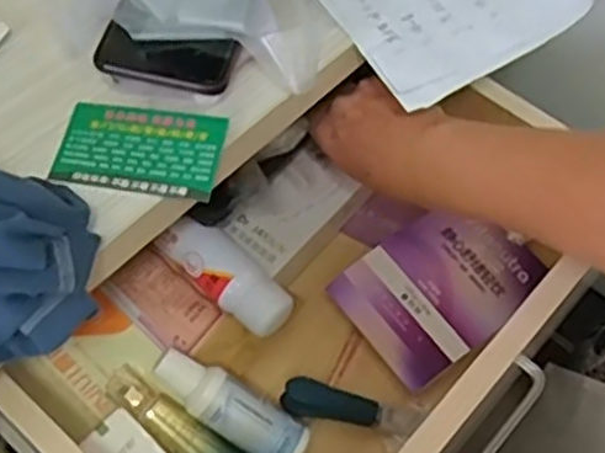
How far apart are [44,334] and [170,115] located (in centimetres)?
14.0

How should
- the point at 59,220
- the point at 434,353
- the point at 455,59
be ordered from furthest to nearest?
the point at 434,353
the point at 455,59
the point at 59,220

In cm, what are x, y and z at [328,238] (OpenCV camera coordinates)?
(2.0, 0.9, 61.6)

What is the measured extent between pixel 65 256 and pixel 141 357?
0.503ft

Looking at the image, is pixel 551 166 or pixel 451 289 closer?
pixel 551 166

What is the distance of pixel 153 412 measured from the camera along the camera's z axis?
49.5 centimetres

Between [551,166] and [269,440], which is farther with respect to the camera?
[269,440]

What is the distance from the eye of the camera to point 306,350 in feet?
1.836

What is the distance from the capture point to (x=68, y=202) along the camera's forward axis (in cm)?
39.5

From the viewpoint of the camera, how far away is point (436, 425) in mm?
420

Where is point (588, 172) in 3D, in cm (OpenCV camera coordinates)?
(14.0, -2.6, 39.2)

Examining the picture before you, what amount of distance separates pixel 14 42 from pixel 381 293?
0.288m

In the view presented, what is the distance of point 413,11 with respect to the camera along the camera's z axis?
50.3cm

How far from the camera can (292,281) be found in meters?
0.591

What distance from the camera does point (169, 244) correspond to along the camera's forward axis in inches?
21.18

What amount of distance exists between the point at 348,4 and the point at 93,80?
0.163 metres

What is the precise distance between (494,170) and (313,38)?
0.131 m

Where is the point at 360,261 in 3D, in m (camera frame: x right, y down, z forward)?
(0.042, 0.025, 0.575)

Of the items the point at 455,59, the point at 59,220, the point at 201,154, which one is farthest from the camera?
the point at 455,59

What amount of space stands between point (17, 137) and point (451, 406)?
0.917 ft

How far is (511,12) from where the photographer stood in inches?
19.73

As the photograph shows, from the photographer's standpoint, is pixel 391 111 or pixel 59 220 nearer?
pixel 59 220

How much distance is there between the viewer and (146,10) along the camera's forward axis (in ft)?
1.485
